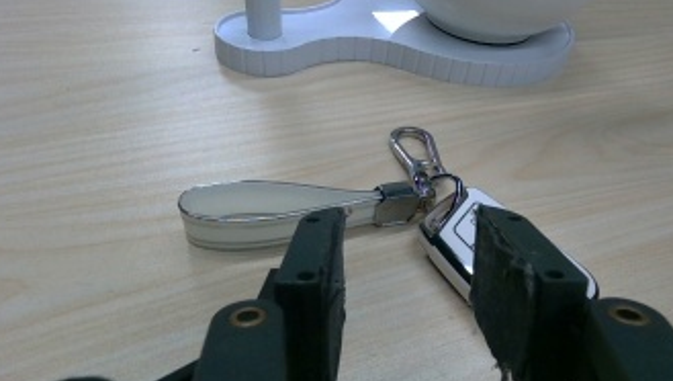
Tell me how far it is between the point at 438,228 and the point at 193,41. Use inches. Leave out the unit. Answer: 7.9
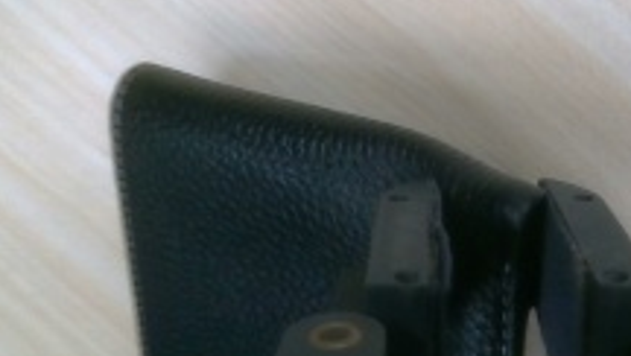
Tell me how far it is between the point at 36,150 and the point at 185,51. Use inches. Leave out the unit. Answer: 2.2
